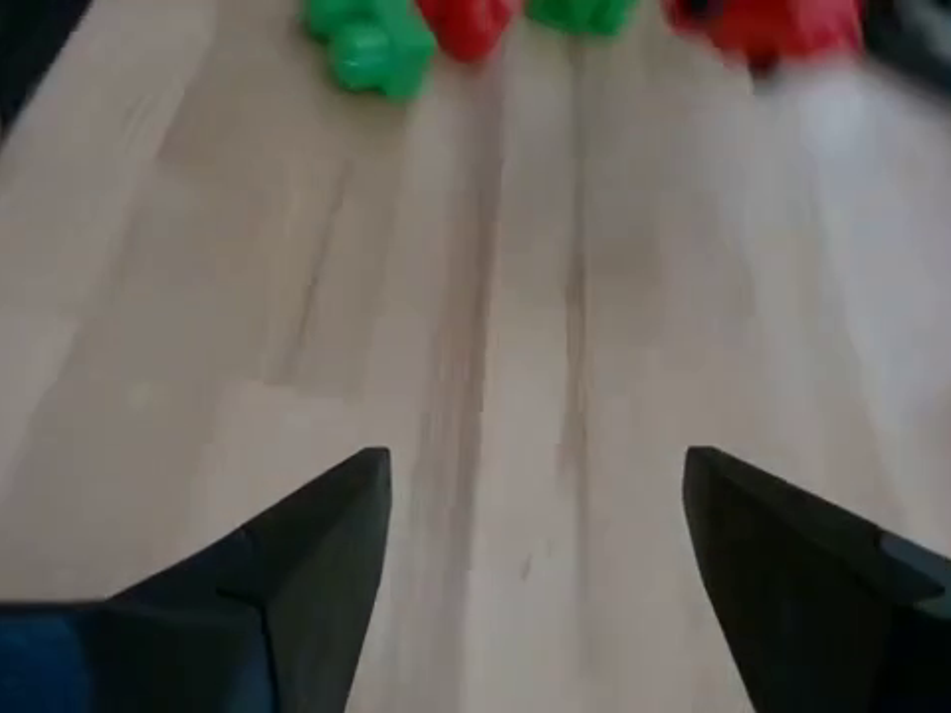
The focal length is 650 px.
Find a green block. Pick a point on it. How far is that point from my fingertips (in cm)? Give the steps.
Where the fingertips would meet: at (538, 470), depth ≈ 10.9 cm
Green block: at (375, 30), depth ≈ 28.3 cm
Forward = object depth - fingertip depth = 28.3 - 10.9 = 17.4 cm
Right of the fingertips ≈ -5.5 cm
Down from the fingertips ≈ -16.4 cm
Straight-line distance = √(forward² + right² + down²) = √(17.4² + (-5.5)² + (-16.4)²) = 24.5 cm
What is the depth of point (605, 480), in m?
0.264
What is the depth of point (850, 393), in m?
0.356
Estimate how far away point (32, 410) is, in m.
0.192
